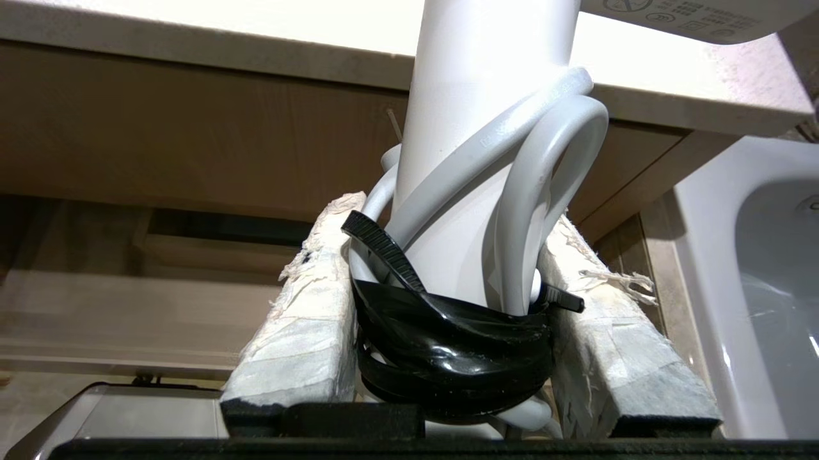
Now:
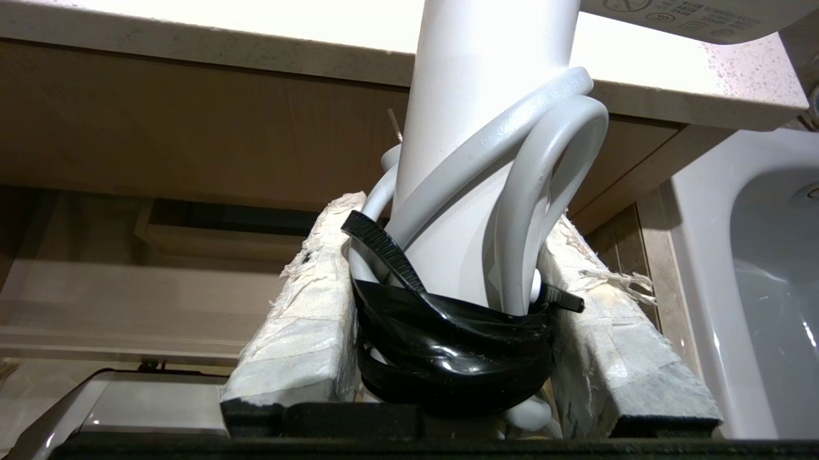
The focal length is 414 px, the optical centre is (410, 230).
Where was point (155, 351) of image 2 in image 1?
[151, 362]
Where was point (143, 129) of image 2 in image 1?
[144, 135]
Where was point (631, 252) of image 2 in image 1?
[635, 263]
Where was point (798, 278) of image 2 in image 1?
[804, 291]
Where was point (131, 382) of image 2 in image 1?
[125, 396]
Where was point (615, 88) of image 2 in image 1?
[618, 92]
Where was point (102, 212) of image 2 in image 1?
[100, 222]
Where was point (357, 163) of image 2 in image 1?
[357, 170]
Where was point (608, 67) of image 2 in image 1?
[611, 70]
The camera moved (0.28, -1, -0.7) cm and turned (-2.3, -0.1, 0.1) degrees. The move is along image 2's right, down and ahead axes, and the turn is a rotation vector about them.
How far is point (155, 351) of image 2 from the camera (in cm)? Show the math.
In image 1: (151, 362)
Lens distortion: small
Corrected for the turn = (151, 362) rotated by (2.3, 0.1, -0.1) degrees = (155, 344)
Parallax in y = 344 - 351 = -7 px, too small to triangulate
Depth ~ 72.5 cm
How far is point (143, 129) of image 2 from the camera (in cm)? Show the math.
In image 1: (144, 135)
Lens distortion: small
Corrected for the turn = (144, 135) rotated by (2.3, 0.1, -0.1) degrees = (142, 118)
Parallax in y = 118 - 129 = -11 px
Pixels from centre = 118 - 230 = -112 px
Depth = (focal length * move down - pixels from centre * move ahead) / parallax = (414 * (-1) - (-112) * (-0.7)) / (-11) = (-414 - 78.4) / (-11) = -492.4 / (-11) = 44.8 cm
